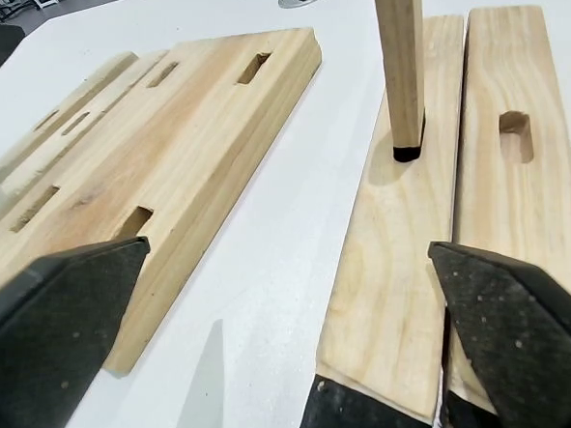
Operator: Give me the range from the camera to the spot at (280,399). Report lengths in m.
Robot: Approximately 0.103 meters.
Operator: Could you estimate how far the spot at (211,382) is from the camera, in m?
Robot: Approximately 0.115 meters.
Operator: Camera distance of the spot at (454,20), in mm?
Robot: Approximately 180 millimeters.
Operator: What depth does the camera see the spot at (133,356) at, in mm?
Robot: Approximately 130 millimeters.
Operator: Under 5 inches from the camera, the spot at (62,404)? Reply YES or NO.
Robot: YES.
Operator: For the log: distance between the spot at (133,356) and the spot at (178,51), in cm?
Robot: Approximately 25.0 centimeters.
